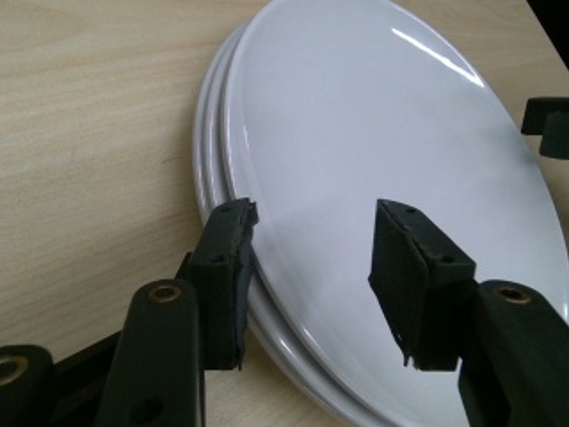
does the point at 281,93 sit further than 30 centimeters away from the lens No
